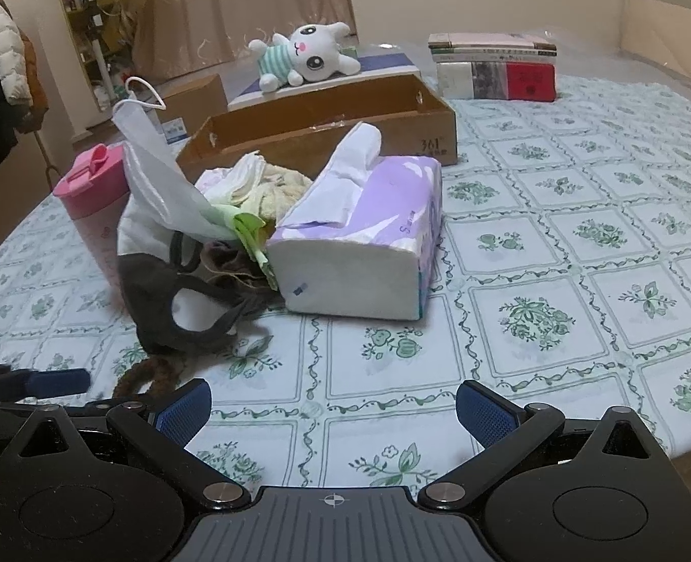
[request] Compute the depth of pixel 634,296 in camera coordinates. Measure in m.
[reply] ~0.224 m
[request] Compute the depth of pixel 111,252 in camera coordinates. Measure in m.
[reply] ~0.282 m
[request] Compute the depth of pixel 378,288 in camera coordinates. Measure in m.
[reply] ~0.232 m
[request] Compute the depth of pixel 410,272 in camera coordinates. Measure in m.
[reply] ~0.217 m
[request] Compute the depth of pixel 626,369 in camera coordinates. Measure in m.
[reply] ~0.186 m
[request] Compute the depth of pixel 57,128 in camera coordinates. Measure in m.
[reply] ~1.386 m
